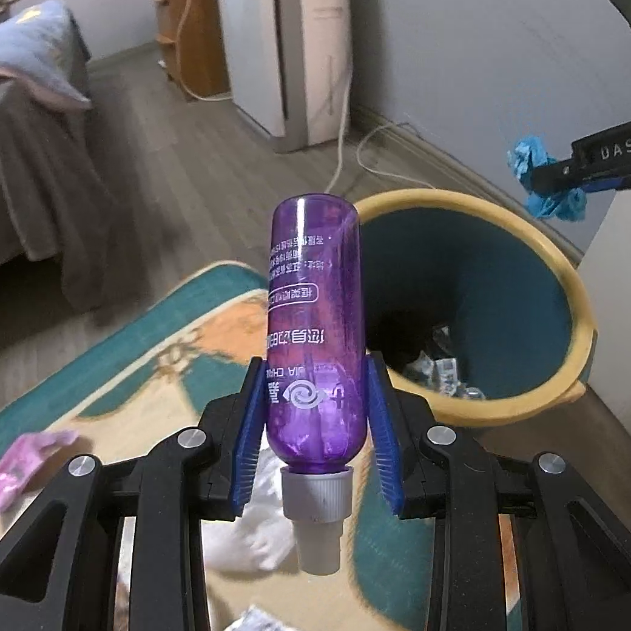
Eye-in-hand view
Between the purple plastic bottle @ (313, 323) and the patterned rug @ (148, 384), how far is it? 22.1cm
the purple plastic bottle @ (313, 323) how wide 2.8cm
Estimate how far from the lens the patterned rug @ (148, 384) is. 26.7cm
Please tell me the depth of the white cloth @ (252, 536) as seen from the camera. 18.0cm
